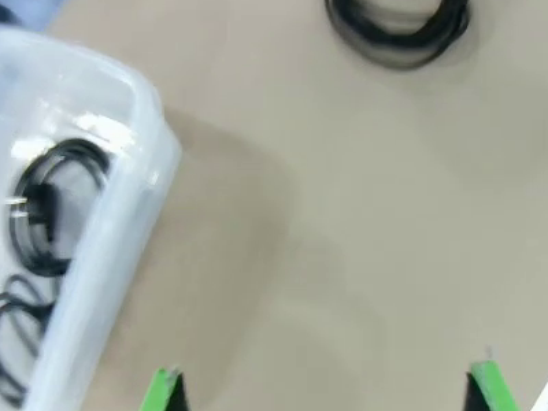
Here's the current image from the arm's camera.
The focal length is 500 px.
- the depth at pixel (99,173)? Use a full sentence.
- The distance between the lens and pixel (99,173) is 40.5 cm.
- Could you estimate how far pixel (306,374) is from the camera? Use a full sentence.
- From where the picture was taken, pixel (306,374) is about 38.0 cm away.
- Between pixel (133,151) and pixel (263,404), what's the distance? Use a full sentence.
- Taking depth into account, pixel (133,151) and pixel (263,404) are 22.4 cm apart.
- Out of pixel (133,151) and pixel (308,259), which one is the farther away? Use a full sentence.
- Of pixel (133,151) and pixel (308,259), the more distant from the viewpoint is pixel (308,259).
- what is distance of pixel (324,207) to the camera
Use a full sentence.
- The image puts pixel (324,207) at a depth of 39.8 cm.
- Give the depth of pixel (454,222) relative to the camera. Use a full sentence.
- Pixel (454,222) appears at a camera distance of 37.5 cm.
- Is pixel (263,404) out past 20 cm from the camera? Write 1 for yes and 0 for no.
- 1
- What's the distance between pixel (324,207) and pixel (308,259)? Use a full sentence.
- Taking depth into account, pixel (324,207) and pixel (308,259) are 4.4 cm apart.
